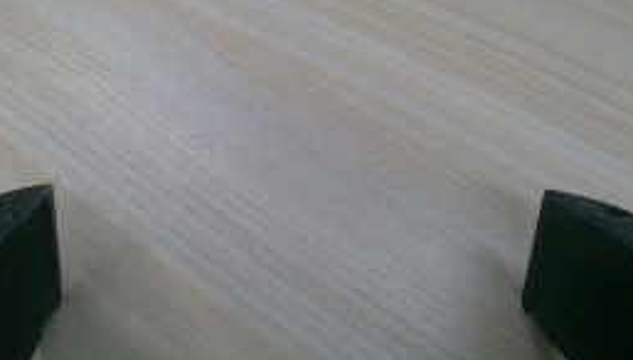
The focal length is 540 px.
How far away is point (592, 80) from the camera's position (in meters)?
0.136

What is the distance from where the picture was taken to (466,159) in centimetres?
12.2

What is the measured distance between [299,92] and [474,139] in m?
0.040

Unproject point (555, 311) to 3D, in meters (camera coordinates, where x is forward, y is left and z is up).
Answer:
(0.089, -0.036, -0.020)

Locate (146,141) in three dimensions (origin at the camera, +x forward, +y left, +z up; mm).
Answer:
(114, 38, 8)

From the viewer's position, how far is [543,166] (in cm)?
12.3

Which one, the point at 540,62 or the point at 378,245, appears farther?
the point at 540,62

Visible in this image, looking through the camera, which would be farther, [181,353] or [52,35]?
[52,35]

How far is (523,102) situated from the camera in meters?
0.131

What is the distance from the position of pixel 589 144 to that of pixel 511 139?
1.7cm

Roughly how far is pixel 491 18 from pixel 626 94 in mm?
35

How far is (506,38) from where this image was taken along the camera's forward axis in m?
0.139

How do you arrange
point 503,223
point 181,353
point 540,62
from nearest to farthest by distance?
point 181,353 → point 503,223 → point 540,62

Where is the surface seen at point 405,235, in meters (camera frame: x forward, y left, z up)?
(0.112, -0.017, -0.011)

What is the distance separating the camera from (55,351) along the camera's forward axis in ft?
0.305

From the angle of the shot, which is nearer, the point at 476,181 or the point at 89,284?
the point at 89,284

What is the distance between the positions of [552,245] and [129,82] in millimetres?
92

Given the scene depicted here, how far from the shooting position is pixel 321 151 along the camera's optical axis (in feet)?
0.388

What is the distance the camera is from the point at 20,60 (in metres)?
0.120

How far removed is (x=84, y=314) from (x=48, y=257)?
0.022 metres

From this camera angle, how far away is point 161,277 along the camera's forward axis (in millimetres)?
101

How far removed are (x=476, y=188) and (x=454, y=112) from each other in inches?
0.76

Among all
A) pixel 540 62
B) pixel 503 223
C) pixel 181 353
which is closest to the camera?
pixel 181 353
